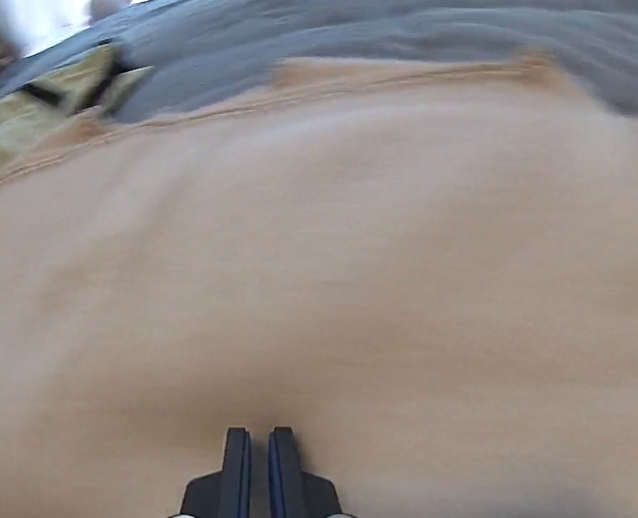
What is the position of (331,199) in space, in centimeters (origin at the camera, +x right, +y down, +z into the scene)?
(0.5, -2.4, 17.5)

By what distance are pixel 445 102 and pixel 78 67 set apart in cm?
46.2

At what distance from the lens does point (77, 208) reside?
0.22 meters

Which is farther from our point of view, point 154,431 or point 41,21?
point 41,21

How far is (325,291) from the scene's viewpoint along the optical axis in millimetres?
142

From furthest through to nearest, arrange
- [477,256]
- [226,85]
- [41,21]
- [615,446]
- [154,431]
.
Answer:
1. [41,21]
2. [226,85]
3. [477,256]
4. [154,431]
5. [615,446]

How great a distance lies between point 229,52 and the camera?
1.401ft

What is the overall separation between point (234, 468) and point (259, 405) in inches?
1.19

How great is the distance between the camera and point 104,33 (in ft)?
2.61

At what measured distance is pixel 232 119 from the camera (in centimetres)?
25.8

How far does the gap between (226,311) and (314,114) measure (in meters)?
0.15

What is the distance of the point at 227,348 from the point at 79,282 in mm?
89

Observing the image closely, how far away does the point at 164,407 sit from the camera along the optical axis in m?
0.12

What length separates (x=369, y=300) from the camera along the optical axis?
0.14 m

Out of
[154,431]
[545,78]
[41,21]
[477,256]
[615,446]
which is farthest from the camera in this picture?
[41,21]

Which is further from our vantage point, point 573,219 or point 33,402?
point 573,219

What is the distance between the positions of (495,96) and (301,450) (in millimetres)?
225

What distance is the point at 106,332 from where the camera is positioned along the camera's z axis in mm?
145

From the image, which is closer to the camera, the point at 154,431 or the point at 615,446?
the point at 615,446

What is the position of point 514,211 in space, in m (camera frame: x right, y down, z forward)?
(0.077, -0.021, 0.160)

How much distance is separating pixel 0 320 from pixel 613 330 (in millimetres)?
265

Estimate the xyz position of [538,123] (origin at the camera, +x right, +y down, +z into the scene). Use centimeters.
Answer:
(12.0, -7.7, 20.9)

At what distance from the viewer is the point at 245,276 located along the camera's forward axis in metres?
0.15
